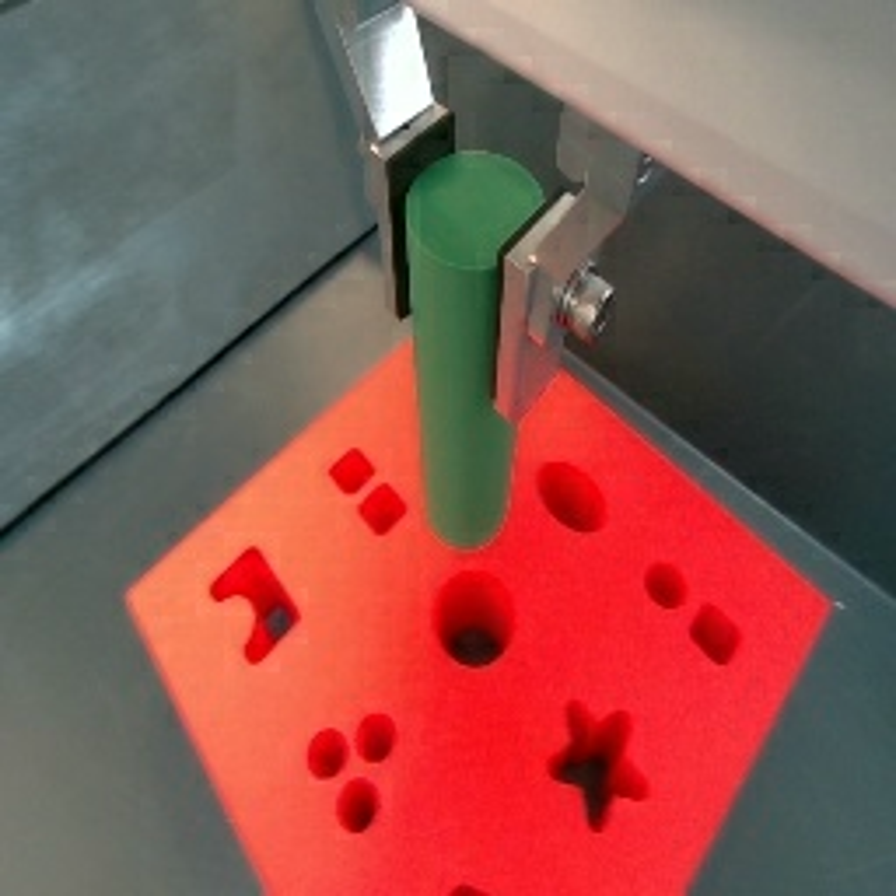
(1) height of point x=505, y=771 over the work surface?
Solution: Its height is 5.0 centimetres.
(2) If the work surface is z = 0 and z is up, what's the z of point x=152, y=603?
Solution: It's 5.1 centimetres up.
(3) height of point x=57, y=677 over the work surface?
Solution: It's 0.0 centimetres up.
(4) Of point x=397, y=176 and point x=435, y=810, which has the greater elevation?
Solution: It's point x=397, y=176.
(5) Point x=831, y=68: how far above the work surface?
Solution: Its height is 24.8 centimetres.
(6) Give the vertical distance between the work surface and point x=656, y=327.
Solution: Its height is 4.1 centimetres.
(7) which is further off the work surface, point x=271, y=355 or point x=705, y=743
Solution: It's point x=705, y=743.
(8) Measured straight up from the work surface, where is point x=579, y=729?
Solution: Its height is 3.8 centimetres.
